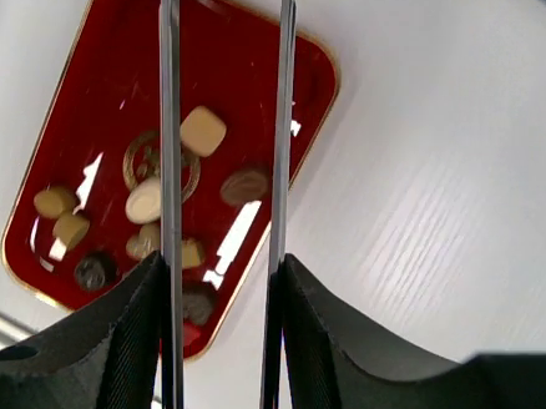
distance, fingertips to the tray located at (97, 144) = 22.1 centimeters
